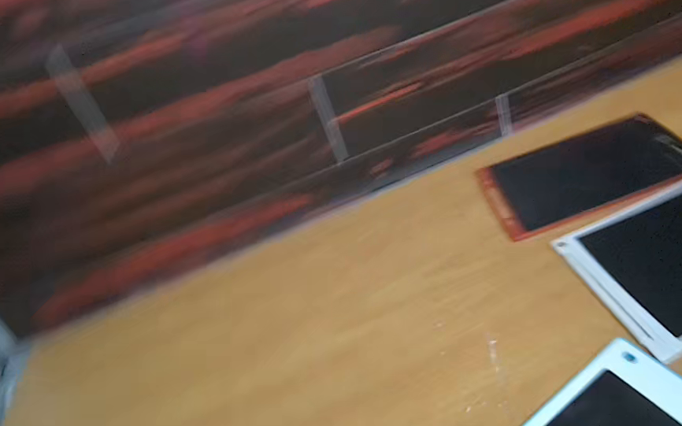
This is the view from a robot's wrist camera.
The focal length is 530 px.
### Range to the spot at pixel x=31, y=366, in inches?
25.8in or so.

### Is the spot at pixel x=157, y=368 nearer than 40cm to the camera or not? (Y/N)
N

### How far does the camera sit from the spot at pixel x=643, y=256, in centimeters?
42.1cm.

